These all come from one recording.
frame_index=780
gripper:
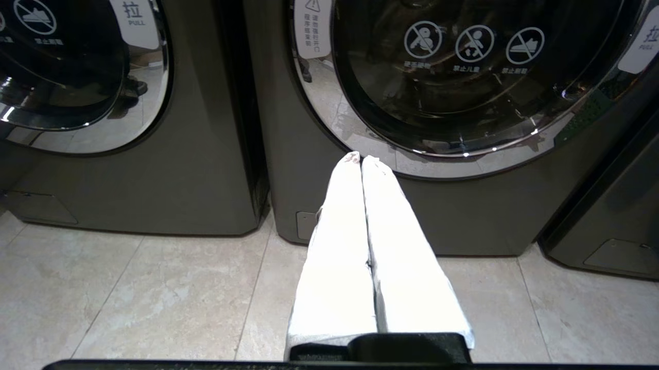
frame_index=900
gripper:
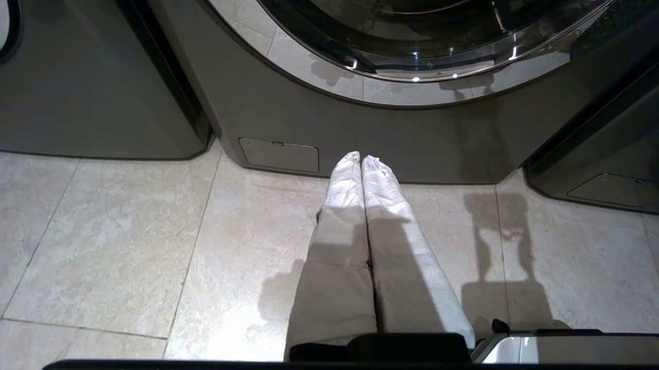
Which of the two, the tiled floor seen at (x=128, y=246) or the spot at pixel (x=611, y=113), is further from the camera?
the tiled floor seen at (x=128, y=246)
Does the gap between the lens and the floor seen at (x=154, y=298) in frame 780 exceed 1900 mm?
no
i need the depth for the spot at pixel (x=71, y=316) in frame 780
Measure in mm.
755 mm
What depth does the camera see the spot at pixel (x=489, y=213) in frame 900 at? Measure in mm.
764 mm
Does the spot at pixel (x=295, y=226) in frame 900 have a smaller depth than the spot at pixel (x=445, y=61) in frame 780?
no
